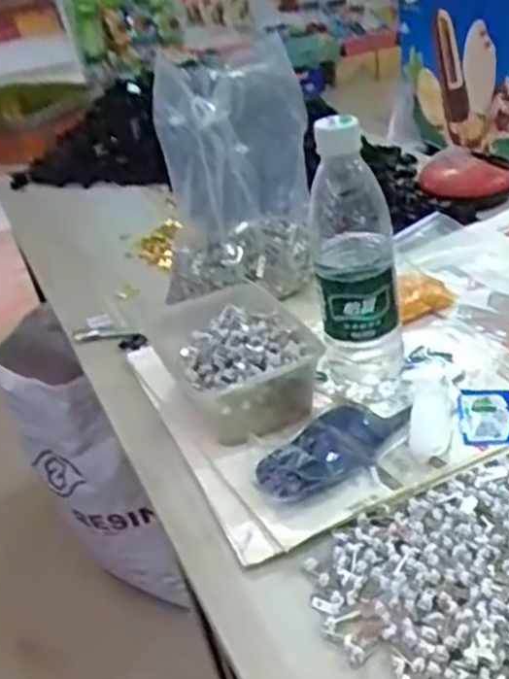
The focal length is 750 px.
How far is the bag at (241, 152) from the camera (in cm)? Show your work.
Edges: (262, 35), (280, 297)
Physical size ≈ 25.1 cm
Size in pixels = sqrt((280 - 262)^2 + (297 - 35)^2) = 263 px
Depth = focal length * physical size / size in pixels = 750 * 25.1 / 263 = 71.6 cm
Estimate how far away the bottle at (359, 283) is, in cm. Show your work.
Edges: (345, 115), (374, 412)
Physical size ≈ 23.1 cm
Size in pixels = sqrt((374 - 345)^2 + (412 - 115)^2) = 298 px
Depth = focal length * physical size / size in pixels = 750 * 23.1 / 298 = 58.1 cm
